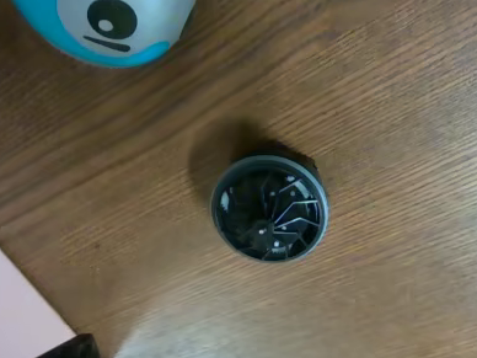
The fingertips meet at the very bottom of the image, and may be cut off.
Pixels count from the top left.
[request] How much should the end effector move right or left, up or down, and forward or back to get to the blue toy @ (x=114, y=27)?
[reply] In the end effector's own frame, reaching the blue toy @ (x=114, y=27) takes a move of 5.5cm to the left, 7.2cm up and 6.2cm forward.
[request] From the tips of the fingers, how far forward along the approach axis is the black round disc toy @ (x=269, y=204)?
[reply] Looking down the gripper's axis, the fingertips are behind the black round disc toy @ (x=269, y=204) by 8.5cm.
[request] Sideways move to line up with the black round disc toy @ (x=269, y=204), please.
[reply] The lateral offset of the black round disc toy @ (x=269, y=204) from the gripper fingertips is 1.0cm to the left.
